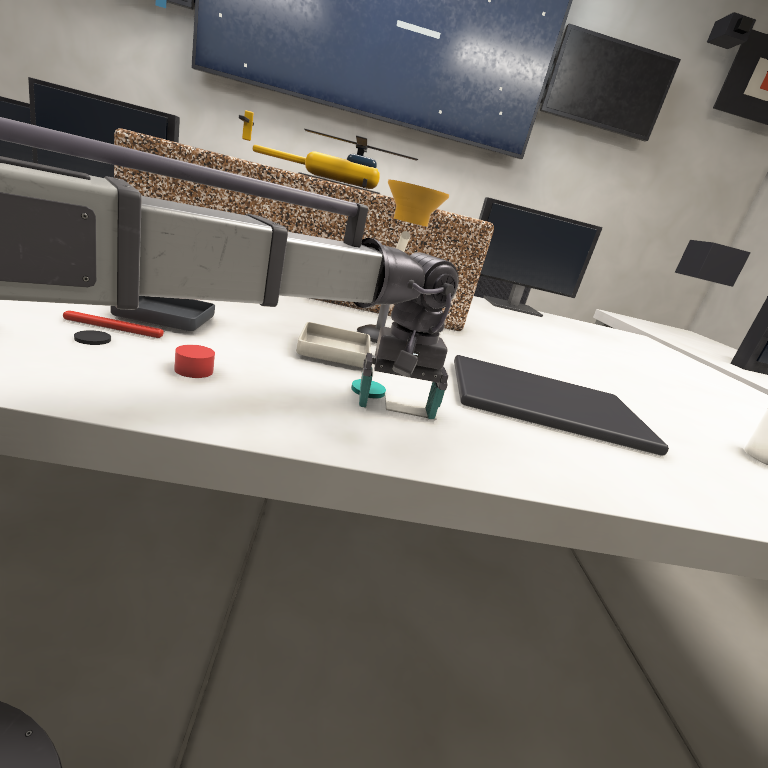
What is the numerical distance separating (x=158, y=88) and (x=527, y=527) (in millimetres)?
4167

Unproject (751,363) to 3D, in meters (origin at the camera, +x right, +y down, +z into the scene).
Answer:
(1.631, -0.091, 1.965)

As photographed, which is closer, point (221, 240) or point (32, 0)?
point (221, 240)

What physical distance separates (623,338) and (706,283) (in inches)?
121.04

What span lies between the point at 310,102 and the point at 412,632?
368.6 cm

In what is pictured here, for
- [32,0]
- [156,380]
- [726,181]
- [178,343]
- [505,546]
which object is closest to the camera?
[156,380]

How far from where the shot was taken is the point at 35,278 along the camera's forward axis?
326mm

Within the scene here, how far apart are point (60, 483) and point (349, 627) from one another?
1.005m

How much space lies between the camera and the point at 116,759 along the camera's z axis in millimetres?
802

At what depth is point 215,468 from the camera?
1.619ft

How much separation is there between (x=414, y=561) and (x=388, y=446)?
3.281 feet

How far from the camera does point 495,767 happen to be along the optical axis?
934 mm

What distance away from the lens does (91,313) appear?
0.747 meters

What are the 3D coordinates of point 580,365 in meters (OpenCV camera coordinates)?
(0.545, -0.051, 1.228)

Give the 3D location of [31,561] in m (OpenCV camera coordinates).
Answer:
(-0.892, 0.449, 1.121)

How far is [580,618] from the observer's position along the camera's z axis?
1.371 metres

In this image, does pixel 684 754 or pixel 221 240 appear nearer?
pixel 221 240

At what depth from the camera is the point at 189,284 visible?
0.397 meters

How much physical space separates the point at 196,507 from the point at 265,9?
11.224 ft

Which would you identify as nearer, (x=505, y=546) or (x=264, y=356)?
(x=264, y=356)

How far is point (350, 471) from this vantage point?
502mm

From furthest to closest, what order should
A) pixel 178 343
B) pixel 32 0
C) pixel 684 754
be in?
1. pixel 32 0
2. pixel 684 754
3. pixel 178 343

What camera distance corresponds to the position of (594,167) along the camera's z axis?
3687mm
